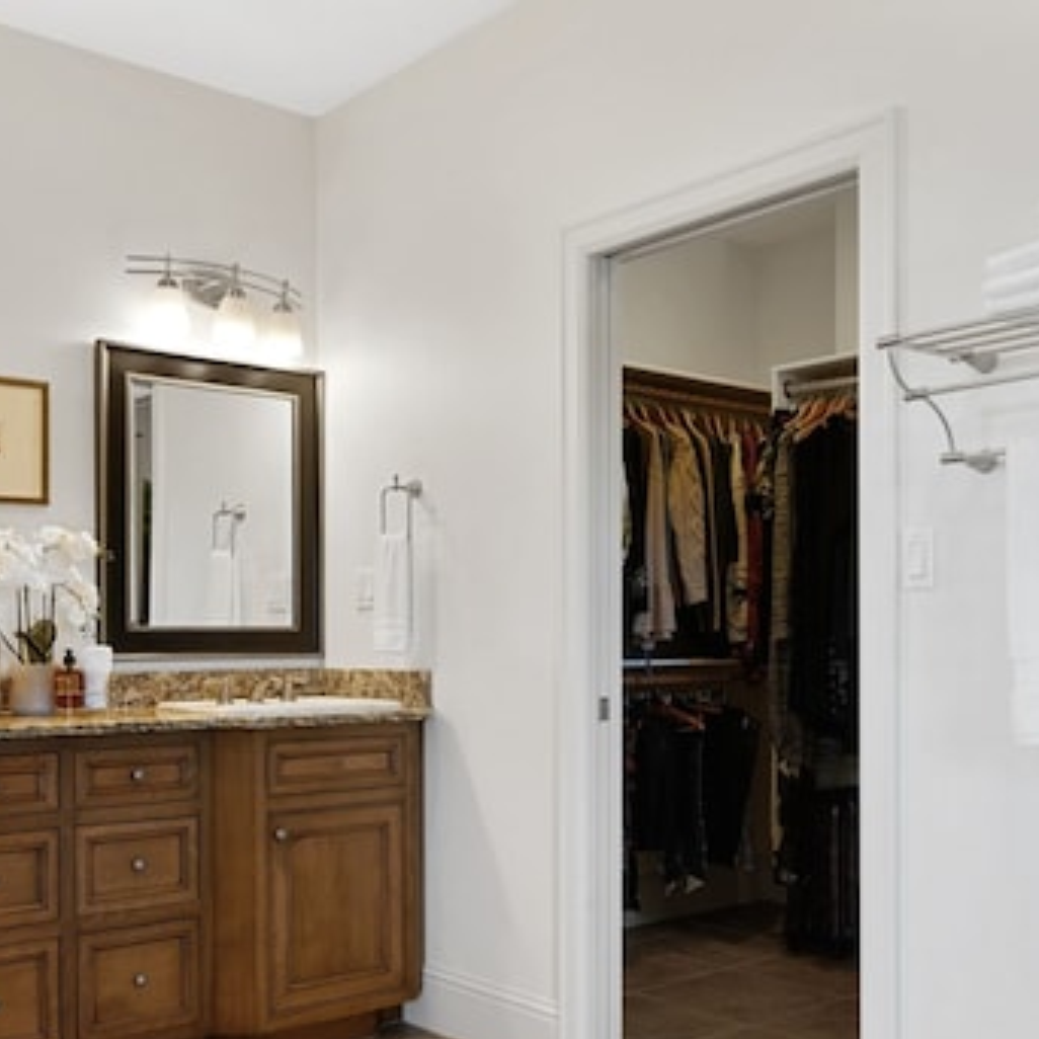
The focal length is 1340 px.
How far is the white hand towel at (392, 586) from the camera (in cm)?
377.1
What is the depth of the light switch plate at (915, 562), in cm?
255.9
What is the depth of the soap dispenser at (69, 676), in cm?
359.2
